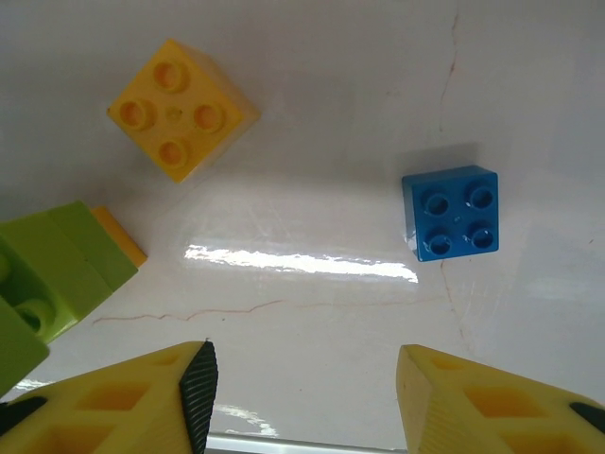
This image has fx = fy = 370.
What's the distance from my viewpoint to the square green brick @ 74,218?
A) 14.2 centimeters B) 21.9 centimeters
A
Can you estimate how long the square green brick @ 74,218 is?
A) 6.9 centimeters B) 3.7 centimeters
B
